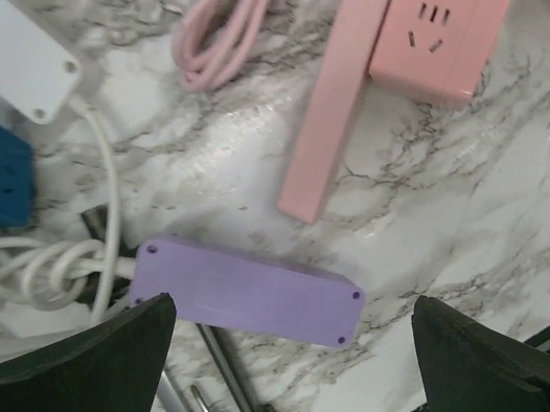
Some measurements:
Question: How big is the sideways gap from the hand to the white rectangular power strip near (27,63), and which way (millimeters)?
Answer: Left by 166 mm.

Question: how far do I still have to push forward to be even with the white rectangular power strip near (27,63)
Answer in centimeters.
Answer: 16.6 cm.

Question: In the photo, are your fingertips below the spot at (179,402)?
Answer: No.

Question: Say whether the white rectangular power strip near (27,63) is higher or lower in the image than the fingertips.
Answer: Higher.

